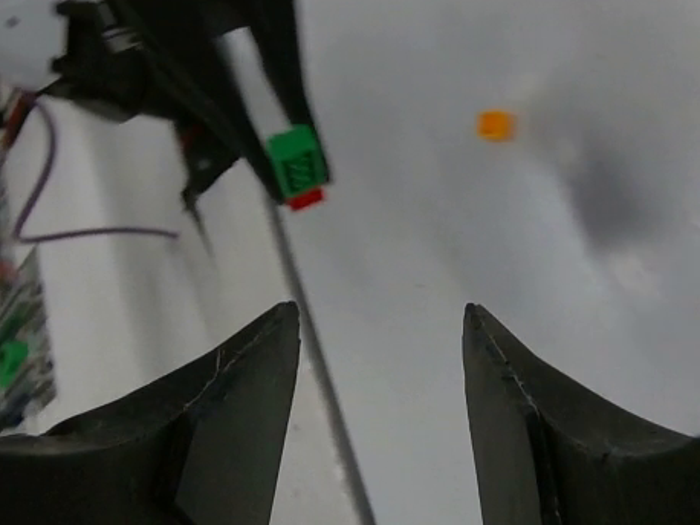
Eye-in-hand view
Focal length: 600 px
Operator: Stretching a string straight from the camera to each, which of the held green lego at [297, 161] or the orange lego at [497, 124] needs more string?
Robot: The orange lego
Operator: Suppose someone mistakenly exchanged the positions of the held green lego at [297, 161] and the orange lego at [497, 124]. Would the orange lego at [497, 124] end up on the right or left of the held green lego at [297, 161] from this camera's view?
Robot: Left
Operator: If the camera were centred on the held green lego at [297, 161] and should pan to centre the orange lego at [497, 124], which pan direction would be an error, right or left?
Robot: Left
Operator: A list sorted from nearest to farthest from the camera puts the held green lego at [297, 161] before the orange lego at [497, 124]. Is that order wrong or correct?
Robot: Correct
